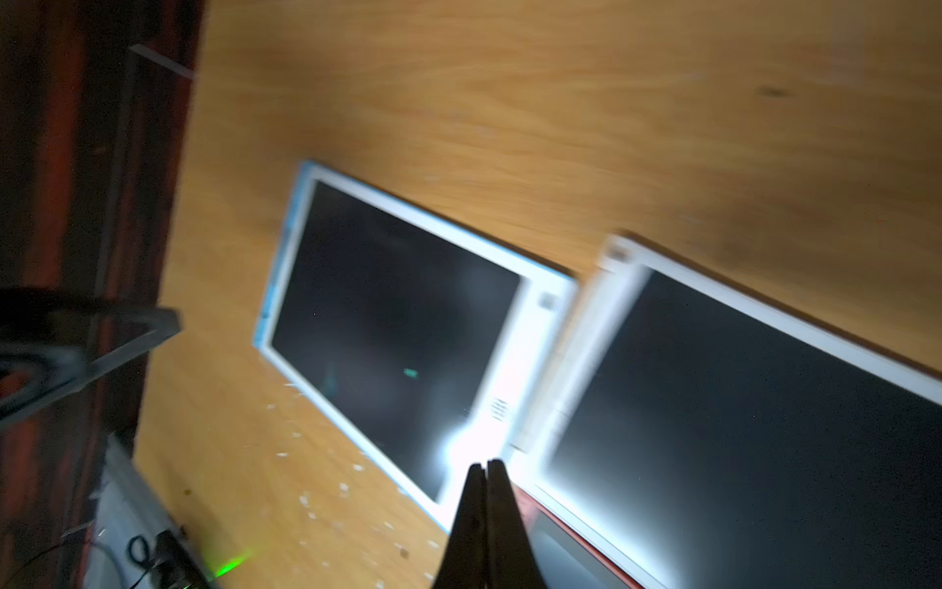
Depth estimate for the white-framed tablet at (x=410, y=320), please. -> Roughly 25.0 centimetres.
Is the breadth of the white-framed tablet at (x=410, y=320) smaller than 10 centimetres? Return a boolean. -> False
